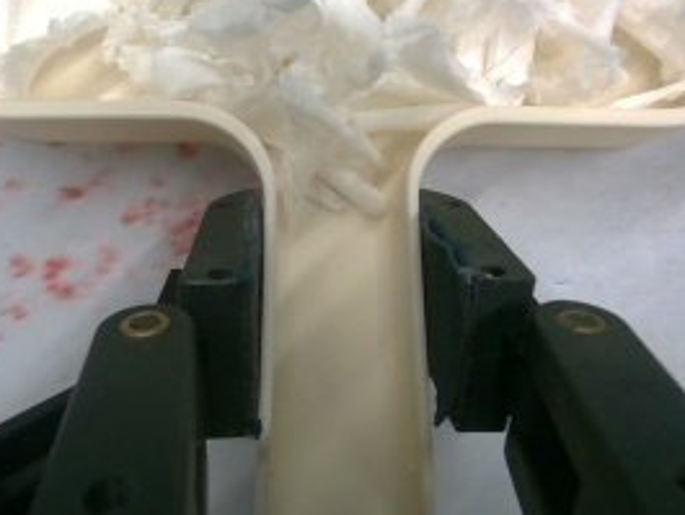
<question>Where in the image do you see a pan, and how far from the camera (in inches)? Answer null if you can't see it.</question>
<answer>(146,107), 3.4 in</answer>
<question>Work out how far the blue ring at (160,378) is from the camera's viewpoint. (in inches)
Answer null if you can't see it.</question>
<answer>null</answer>
